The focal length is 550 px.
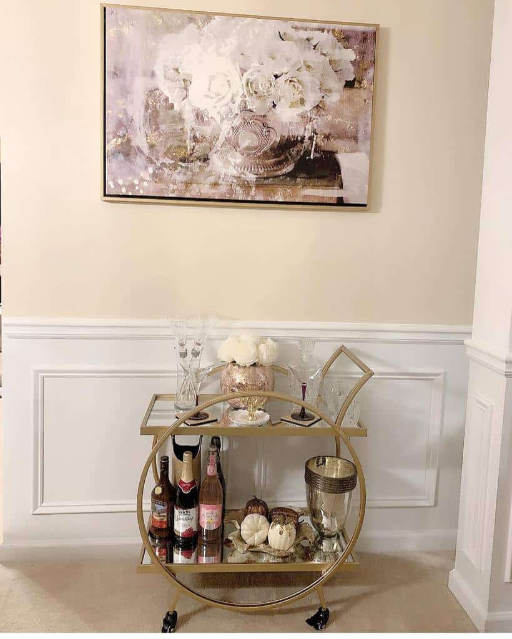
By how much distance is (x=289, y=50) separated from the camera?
2.09m

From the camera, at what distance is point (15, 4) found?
203 centimetres

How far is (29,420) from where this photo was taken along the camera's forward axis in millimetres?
2215

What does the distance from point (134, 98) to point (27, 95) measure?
0.40 metres

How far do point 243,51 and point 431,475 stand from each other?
6.19 feet

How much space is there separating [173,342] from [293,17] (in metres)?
1.34

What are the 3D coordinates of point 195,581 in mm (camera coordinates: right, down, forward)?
(-233, 1005, 2117)

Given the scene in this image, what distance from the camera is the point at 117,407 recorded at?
2.25m

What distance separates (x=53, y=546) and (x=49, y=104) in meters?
1.75

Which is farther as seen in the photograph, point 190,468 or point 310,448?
point 310,448

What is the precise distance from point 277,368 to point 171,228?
27.3 inches

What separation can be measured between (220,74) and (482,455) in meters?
1.70

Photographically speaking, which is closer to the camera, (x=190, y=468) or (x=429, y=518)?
(x=190, y=468)

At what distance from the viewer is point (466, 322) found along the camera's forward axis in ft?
7.68

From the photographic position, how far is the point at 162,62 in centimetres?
206

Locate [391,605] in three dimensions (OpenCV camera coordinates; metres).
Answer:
(0.49, 1.05, 2.02)

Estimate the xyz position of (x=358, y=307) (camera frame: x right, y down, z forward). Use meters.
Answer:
(0.42, -0.05, 2.28)

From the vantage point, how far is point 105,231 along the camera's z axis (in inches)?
85.0

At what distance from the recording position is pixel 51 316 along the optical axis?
218cm

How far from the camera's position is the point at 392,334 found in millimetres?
2297
